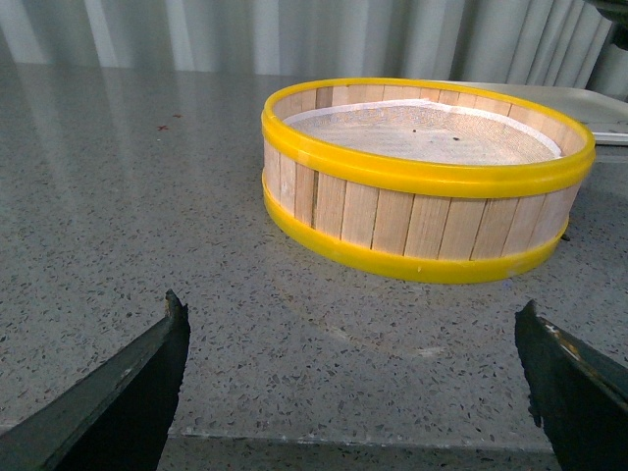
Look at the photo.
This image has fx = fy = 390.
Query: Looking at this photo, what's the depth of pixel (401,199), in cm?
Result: 19cm from the camera.
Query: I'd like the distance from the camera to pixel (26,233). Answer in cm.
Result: Roughly 24cm.
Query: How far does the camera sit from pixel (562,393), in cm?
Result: The depth is 8cm.
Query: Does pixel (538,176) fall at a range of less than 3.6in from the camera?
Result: No
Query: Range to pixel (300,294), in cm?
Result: Pixel (300,294) sits about 20cm away.
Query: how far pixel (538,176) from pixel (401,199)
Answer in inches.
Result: Somewhere around 3in.
